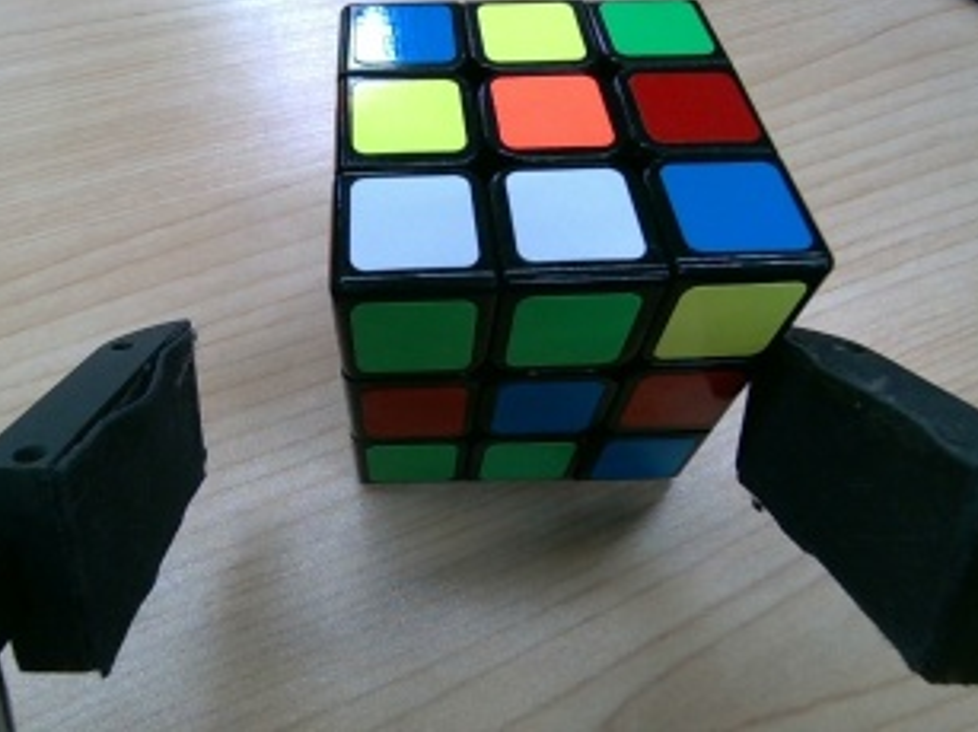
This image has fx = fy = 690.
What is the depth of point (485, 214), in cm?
7.1
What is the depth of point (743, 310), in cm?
7.3
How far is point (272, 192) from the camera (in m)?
0.164
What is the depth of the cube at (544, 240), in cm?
6.9
